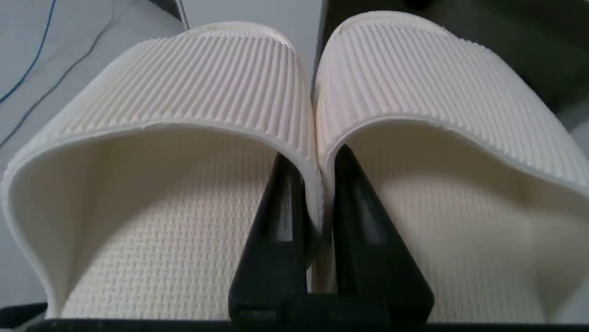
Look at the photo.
**I'd like the distance from the camera to the spot at pixel (20, 31). Use cm. Tell me briefly.**
Roughly 107.8 cm.

**At what distance from the camera does the spot at pixel (160, 25) appear (cm)? Answer in a sentence.**
The depth is 106.1 cm.

**how far away is the spot at pixel (89, 54) from the spot at pixel (157, 29)
Use cm. Answer in a sentence.**
My estimate is 23.9 cm.

